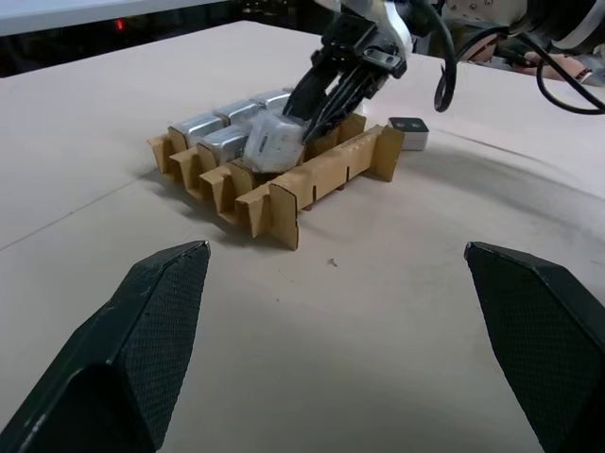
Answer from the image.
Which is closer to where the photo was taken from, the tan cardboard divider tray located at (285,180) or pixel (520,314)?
pixel (520,314)
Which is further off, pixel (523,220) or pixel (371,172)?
pixel (371,172)
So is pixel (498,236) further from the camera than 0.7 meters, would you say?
no
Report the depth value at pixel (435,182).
~0.356 meters
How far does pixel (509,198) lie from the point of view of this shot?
~0.339 meters
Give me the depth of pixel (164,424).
~0.071 meters
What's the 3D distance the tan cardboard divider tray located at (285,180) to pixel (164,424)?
~0.221 meters
